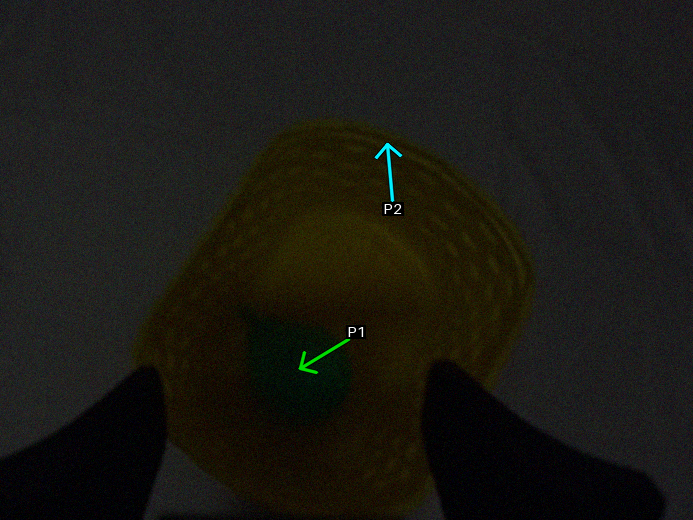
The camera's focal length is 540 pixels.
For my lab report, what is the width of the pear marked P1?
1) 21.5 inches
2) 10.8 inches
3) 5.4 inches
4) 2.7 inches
4) 2.7 inches
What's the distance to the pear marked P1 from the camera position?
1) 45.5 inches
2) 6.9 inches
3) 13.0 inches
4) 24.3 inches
3) 13.0 inches
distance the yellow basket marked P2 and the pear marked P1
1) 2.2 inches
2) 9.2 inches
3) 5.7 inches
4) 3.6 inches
3) 5.7 inches
